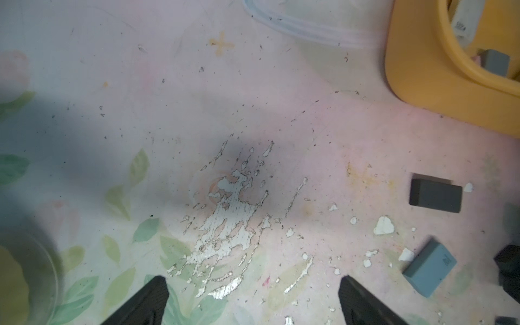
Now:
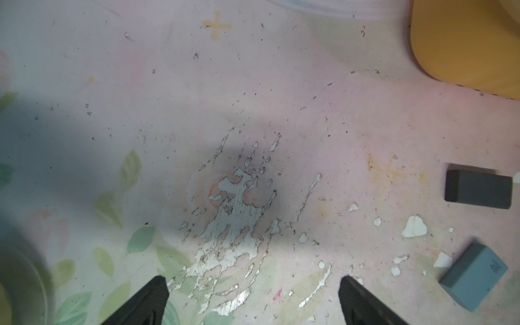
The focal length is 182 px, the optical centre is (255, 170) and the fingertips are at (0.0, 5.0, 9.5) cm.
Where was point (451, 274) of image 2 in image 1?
[412, 266]
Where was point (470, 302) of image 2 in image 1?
[426, 290]
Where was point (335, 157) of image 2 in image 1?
[319, 163]
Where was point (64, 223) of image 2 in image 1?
[75, 213]
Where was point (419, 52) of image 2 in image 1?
[391, 78]
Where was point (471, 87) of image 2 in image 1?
[433, 110]
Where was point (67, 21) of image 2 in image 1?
[85, 30]
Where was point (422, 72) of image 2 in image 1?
[394, 95]
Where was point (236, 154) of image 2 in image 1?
[234, 157]
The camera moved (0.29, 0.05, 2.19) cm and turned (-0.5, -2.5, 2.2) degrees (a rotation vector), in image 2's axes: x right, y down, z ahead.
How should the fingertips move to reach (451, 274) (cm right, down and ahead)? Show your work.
Same point in image 1: (412, 266)
Lens distortion: small
With the camera's turn undone = (412, 266) rotated by (0.5, 2.5, -2.2) degrees = (429, 261)
Disparity in x = 429 - 451 = -22 px
Pixels from centre = 429 - 255 = 174 px
Depth = (focal length · move right - pixels from centre · move ahead) / disparity = (182 · 0.29 - 174 · 2.19) / (-22) = (52.78 - 381.06) / (-22) = -328.28 / (-22) = 14.9 cm
Right of the camera ≈ 16.1 cm
Down from the camera ≈ 8.0 cm
From the fingertips = (right, down, depth) - fingertips = (16.1, 8.0, 14.9) - (0.0, 5.0, 9.5) = (16.1, 3.0, 5.4) cm
Would closing now pinch that exact spot? no
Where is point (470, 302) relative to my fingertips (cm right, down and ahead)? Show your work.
Same point in image 1: (426, 290)
Lens distortion: small
With the camera's turn undone = (426, 290) rotated by (0.5, 2.5, -2.2) degrees = (445, 286)
Disparity in x = 445 - 470 = -25 px
Pixels from centre = 445 - 255 = 190 px
Depth = (focal length · move right - pixels from centre · move ahead) / disparity = (182 · 0.29 - 190 · 2.19) / (-25) = (52.78 - 416.1) / (-25) = -363.32 / (-25) = 14.5 cm
Right of the camera ≈ 17.2 cm
Down from the camera ≈ 9.9 cm
From the fingertips = (right, down, depth) - fingertips = (17.2, 9.9, 14.5) - (0.0, 5.0, 9.5) = (17.2, 4.9, 5.0) cm
Would closing now pinch that exact spot? no
